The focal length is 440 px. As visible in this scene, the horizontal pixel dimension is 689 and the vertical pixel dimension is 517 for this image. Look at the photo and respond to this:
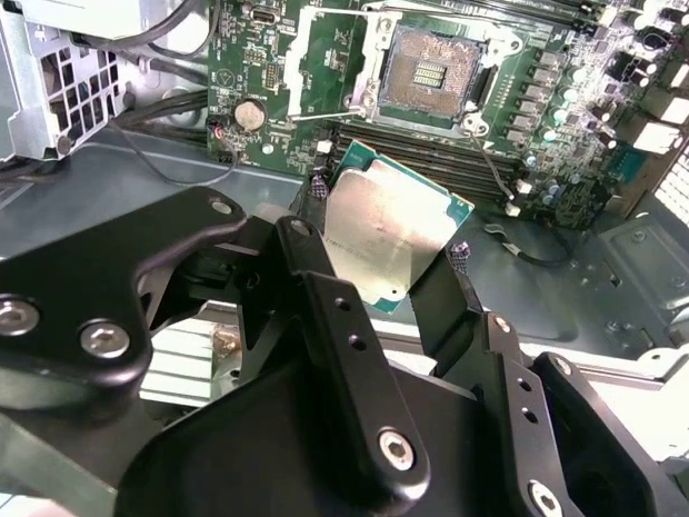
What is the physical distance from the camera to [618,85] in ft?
0.935

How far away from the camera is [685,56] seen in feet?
0.861

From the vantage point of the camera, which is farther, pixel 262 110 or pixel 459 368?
pixel 262 110

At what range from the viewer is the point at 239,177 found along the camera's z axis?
31.9 cm

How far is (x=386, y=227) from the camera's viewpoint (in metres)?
0.148

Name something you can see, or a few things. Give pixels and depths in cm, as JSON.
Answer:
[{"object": "cpu", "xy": [378, 227], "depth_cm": 14.8}]

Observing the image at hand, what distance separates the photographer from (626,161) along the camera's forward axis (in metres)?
0.310

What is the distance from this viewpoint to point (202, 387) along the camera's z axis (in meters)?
0.524

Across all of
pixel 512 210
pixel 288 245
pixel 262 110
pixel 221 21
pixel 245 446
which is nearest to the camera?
pixel 245 446

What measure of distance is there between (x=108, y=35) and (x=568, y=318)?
11.51 inches

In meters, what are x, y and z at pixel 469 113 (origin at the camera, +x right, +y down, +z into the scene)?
(0.085, -0.098, 0.296)

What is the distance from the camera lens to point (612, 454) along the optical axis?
0.301ft

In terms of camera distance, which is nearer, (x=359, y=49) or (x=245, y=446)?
(x=245, y=446)

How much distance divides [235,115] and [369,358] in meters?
0.270

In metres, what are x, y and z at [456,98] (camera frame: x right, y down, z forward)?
(0.074, -0.107, 0.291)

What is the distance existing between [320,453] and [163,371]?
19.67 inches

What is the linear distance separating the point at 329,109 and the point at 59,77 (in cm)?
15.9

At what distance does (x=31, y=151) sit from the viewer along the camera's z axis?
0.242 metres
